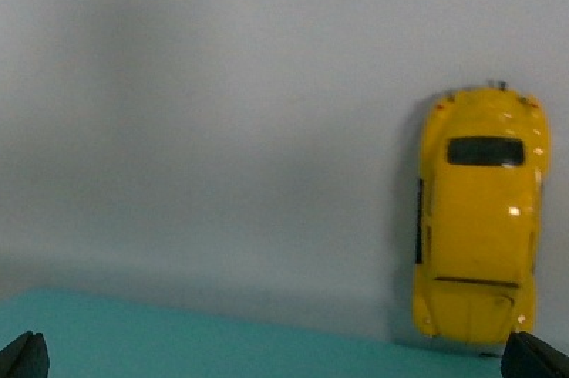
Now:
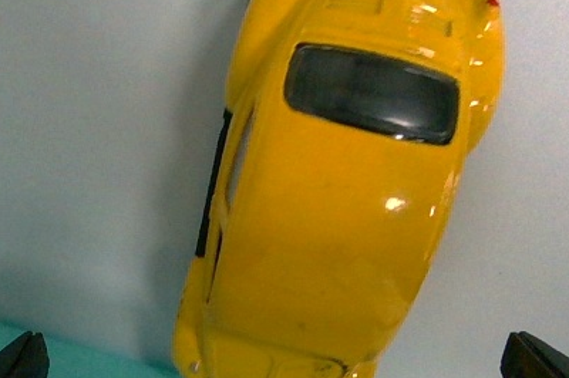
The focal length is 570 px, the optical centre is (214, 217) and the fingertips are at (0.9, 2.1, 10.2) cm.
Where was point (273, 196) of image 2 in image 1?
[451, 203]
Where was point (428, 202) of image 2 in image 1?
[523, 191]
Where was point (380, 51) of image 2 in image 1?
[486, 135]
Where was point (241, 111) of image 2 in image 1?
[427, 175]
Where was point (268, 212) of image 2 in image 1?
[450, 210]
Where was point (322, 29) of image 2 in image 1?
[458, 131]
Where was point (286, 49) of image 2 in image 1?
[444, 142]
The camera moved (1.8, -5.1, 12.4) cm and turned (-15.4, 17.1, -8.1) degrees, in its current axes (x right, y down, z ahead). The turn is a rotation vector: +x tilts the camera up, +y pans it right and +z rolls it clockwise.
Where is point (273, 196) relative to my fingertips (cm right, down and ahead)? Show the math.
Same point in image 1: (451, 203)
Lens distortion: small
Corrected for the turn = (451, 203) rotated by (15.4, -17.1, 8.1) degrees = (283, 73)
Parallax in y = 73 - 196 = -123 px
Pixels from centre = 73 - 217 = -144 px
Depth = (focal length · move down - pixels from centre · move ahead) / parallax = (570 · (-5.1) - (-144) · 12.4) / (-123) = (-2907 - (-1785.6)) / (-123) = -1121.4 / (-123) = 9.1 cm
Right of the camera = (x - centre x) · depth / focal length = (273 - 214) · 9.1 / 570 = 0.9 cm
Down from the camera = (y - centre y) · depth / focal length = (196 - 217) · 9.1 / 570 = -0.3 cm
From the fingertips = (right, down, depth) - fingertips = (0.9, -0.3, 9.1) - (0.9, 2.1, 10.2) = (0.0, -2.4, -1.1) cm
Between the fingers? no
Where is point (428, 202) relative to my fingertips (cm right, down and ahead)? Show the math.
Same point in image 1: (523, 191)
Lens distortion: small
Corrected for the turn = (523, 191) rotated by (15.4, -17.1, 8.1) degrees = (346, 73)
Parallax in y = 73 - 202 = -129 px
Pixels from centre = 73 - 217 = -144 px
Depth = (focal length · move down - pixels from centre · move ahead) / parallax = (570 · (-5.1) - (-144) · 12.4) / (-129) = (-2907 - (-1785.6)) / (-129) = -1121.4 / (-129) = 8.7 cm
Right of the camera = (x - centre x) · depth / focal length = (428 - 214) · 8.7 / 570 = 3.3 cm
Down from the camera = (y - centre y) · depth / focal length = (202 - 217) · 8.7 / 570 = -0.2 cm
From the fingertips = (right, down, depth) - fingertips = (3.3, -0.2, 8.7) - (0.9, 2.1, 10.2) = (2.4, -2.3, -1.5) cm
Between the fingers? no
